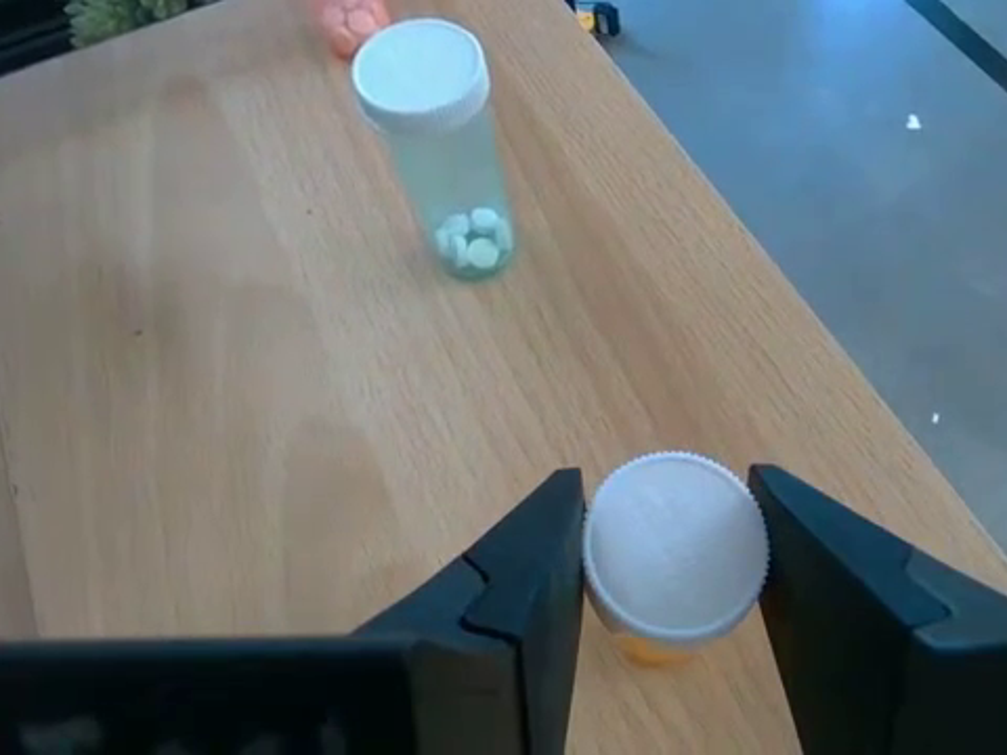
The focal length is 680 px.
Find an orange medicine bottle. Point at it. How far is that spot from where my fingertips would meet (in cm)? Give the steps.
Where the fingertips would meet: pixel (674, 494), depth ≈ 10.9 cm
Orange medicine bottle: pixel (657, 565), depth ≈ 9.1 cm
Forward = object depth − fingertip depth = 9.1 − 10.9 = -1.8 cm
Right of the fingertips ≈ -0.4 cm
Down from the fingertips ≈ 0.7 cm
Total distance = √(forward² + right² + down²) = √((-1.8)² + (-0.4)² + 0.7²) = 2.0 cm
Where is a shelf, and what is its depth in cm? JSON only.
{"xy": [200, 359], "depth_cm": 17.5}
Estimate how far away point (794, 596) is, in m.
0.084
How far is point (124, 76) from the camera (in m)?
0.217
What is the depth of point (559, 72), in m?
0.216
